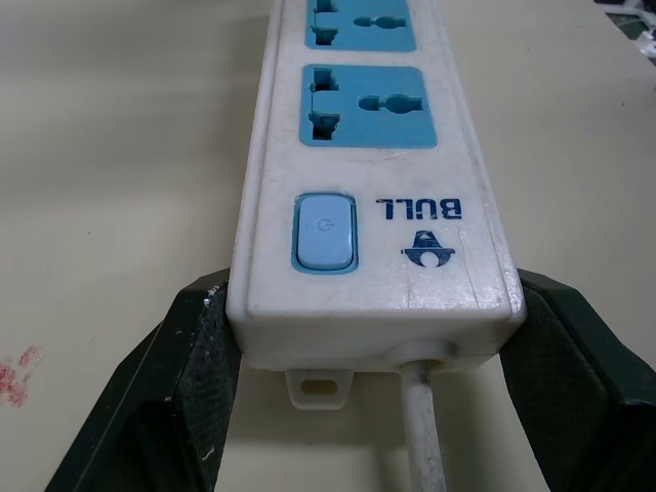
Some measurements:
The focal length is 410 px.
What's the range from the camera to the point at (299, 121)? -> 100 mm
Estimate the distance from the camera to the point at (484, 198). -> 87 mm
Could you figure out which of the point at (288, 276) and the point at (48, 354) is farther away? -> the point at (48, 354)
How far from the camera would you say the point at (434, 237) is? -> 81 mm
Report the point-to-point distance between the point at (299, 121) and the point at (288, 276). -> 44 mm
How far off is the point at (303, 193) from whoever took this picture? -> 87 mm
Is the point at (277, 105) less than 44 mm from the camera? (Y/N) -> N
